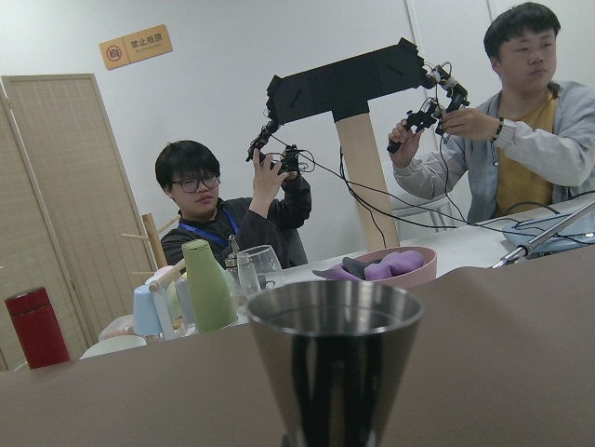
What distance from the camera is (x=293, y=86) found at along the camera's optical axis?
46.40 inches

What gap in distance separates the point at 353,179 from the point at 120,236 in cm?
130.4

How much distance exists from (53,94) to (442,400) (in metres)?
2.03

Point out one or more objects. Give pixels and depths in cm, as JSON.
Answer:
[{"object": "jigger", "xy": [335, 364], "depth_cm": 12.6}]

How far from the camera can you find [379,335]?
12.6cm

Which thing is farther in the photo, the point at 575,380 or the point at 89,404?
the point at 89,404

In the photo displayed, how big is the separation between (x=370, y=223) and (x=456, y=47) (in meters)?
1.65

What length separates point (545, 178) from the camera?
47.64 inches

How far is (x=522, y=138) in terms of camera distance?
45.25 inches

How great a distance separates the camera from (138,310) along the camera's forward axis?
82.0 cm

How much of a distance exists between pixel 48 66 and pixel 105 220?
1.15 m

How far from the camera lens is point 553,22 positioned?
1.23 meters

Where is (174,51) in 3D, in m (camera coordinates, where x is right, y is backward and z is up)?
(-0.696, -2.433, 0.980)

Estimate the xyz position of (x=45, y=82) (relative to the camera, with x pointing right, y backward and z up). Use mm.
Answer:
(-1079, -1839, 612)

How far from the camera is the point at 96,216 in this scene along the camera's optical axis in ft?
6.41

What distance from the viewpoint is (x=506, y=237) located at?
1.03 m

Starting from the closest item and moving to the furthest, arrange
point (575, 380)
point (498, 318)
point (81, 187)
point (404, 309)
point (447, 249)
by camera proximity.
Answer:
point (404, 309) → point (575, 380) → point (498, 318) → point (447, 249) → point (81, 187)

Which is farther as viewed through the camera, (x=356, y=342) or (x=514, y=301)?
(x=514, y=301)
